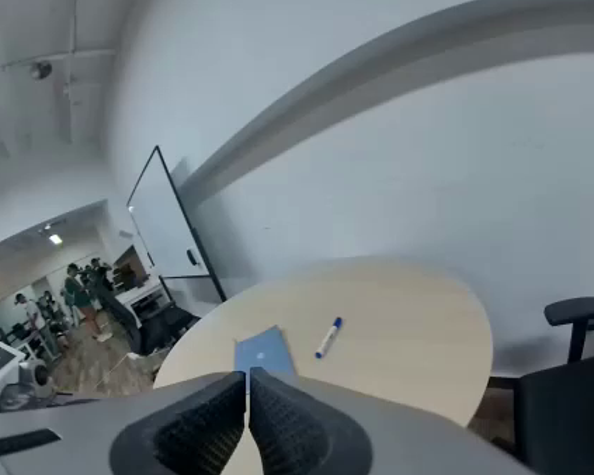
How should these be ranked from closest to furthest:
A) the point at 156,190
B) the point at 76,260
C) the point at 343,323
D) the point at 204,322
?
the point at 343,323
the point at 204,322
the point at 156,190
the point at 76,260

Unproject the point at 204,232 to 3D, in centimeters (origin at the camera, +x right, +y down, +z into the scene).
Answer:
(-79.7, -5.6, 173.0)

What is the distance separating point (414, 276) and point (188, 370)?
0.78m

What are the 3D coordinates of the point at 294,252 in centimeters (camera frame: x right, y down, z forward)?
(-1.4, 8.5, 124.2)

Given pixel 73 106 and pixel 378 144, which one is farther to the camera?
pixel 73 106

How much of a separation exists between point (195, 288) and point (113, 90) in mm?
2559

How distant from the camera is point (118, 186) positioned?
2.33 metres

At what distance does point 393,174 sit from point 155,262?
2.25 meters

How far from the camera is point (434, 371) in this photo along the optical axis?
1.075 ft

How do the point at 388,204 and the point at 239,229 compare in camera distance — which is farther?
the point at 239,229

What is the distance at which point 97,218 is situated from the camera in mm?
3685

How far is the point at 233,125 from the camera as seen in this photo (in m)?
0.97

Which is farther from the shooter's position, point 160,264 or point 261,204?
point 160,264

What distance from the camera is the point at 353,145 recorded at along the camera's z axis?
875mm

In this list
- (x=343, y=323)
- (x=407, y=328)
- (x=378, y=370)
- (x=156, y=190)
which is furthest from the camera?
(x=156, y=190)

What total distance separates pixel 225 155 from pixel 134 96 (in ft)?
4.09

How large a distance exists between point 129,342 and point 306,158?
6.188 ft

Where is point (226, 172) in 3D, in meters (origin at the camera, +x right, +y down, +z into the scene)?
(-0.442, -0.438, 1.322)

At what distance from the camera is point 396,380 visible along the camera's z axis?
33.9 centimetres

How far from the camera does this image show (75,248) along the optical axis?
3.50m

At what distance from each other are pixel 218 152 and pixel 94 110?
2.51m

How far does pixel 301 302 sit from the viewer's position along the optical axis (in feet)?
2.46

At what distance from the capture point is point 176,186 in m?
1.44
